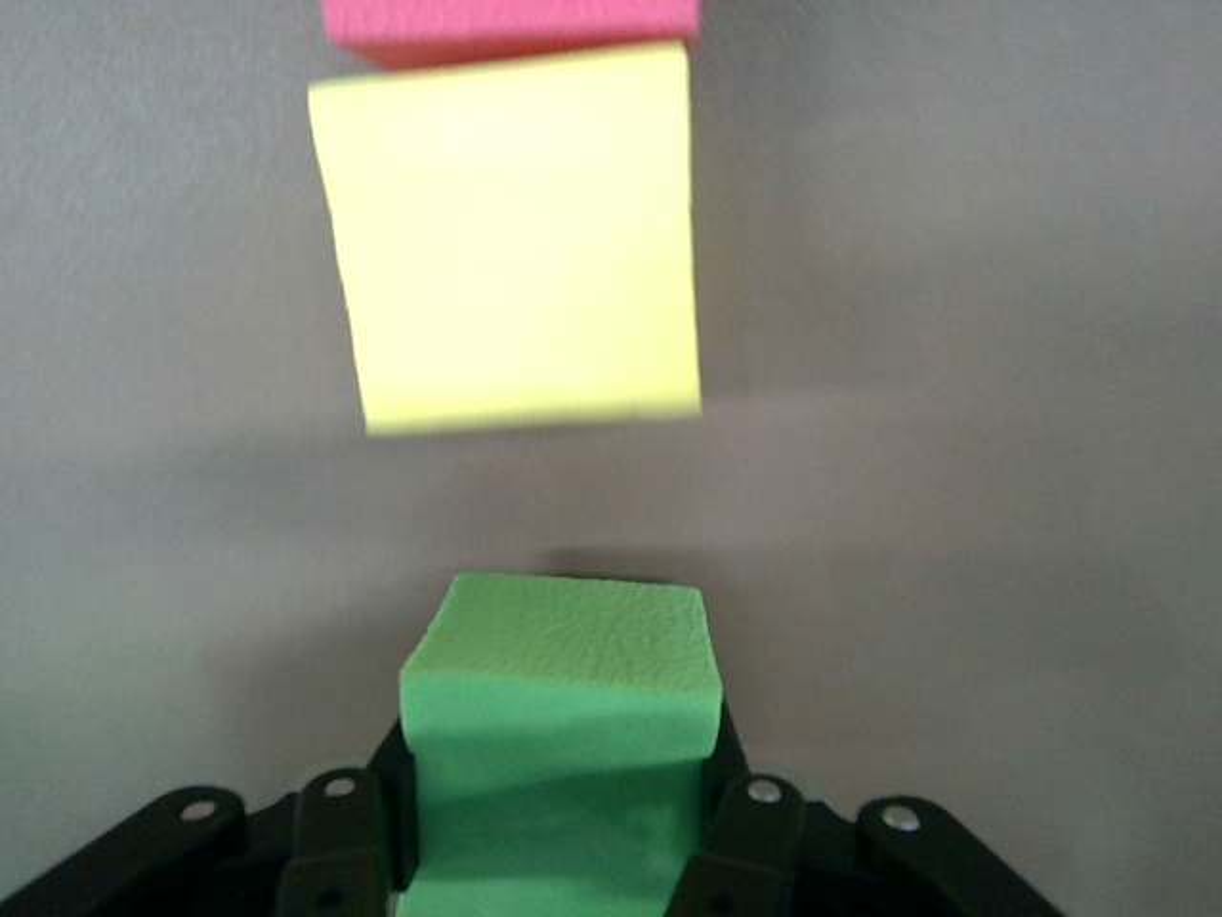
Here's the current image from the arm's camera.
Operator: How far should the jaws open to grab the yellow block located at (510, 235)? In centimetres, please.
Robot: 6.7 centimetres wide.
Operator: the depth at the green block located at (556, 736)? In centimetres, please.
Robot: Its depth is about 12.3 centimetres.
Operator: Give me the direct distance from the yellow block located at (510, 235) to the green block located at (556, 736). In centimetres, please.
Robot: Roughly 8.9 centimetres.
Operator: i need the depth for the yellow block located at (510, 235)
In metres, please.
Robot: Its depth is about 0.136 metres.
